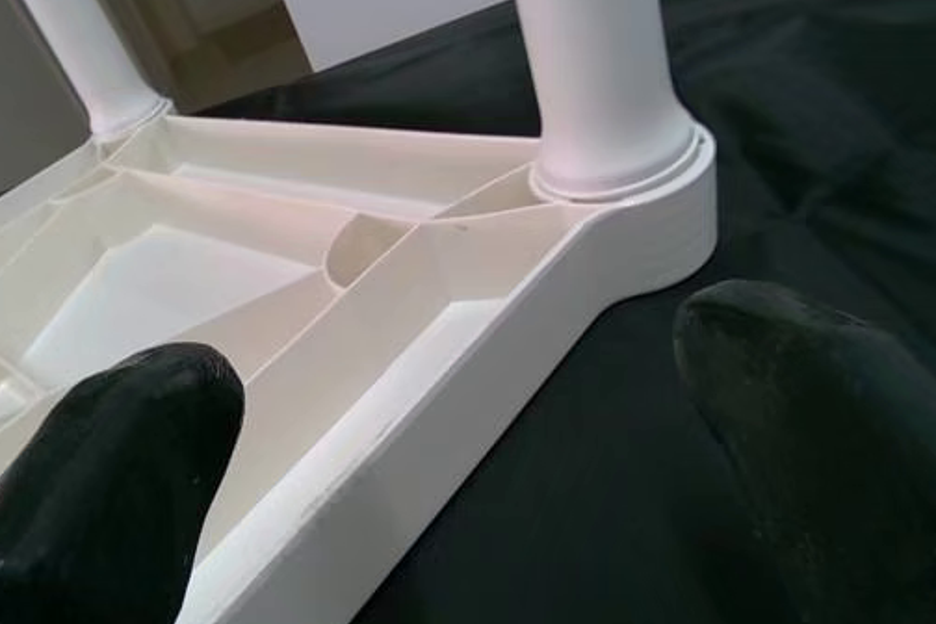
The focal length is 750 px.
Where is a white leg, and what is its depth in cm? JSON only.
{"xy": [619, 129], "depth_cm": 21.3}
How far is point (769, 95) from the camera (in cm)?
31.6
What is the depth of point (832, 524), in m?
0.071
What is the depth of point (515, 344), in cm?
20.4
